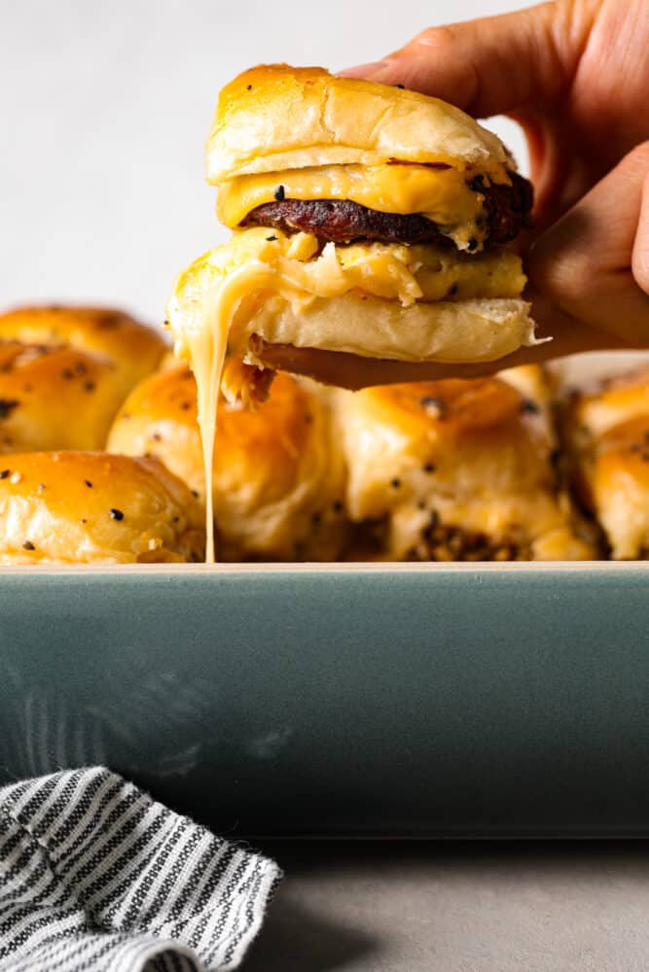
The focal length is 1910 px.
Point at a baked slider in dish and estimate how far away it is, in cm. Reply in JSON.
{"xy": [458, 472], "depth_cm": 45.2}
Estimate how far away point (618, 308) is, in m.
0.390
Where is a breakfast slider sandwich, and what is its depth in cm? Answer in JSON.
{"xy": [350, 235], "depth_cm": 34.4}
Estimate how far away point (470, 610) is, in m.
0.334
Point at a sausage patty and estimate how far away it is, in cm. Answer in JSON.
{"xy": [396, 225], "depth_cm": 34.4}
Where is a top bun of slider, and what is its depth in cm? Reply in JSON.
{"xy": [338, 125], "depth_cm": 34.4}
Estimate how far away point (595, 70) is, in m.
0.432
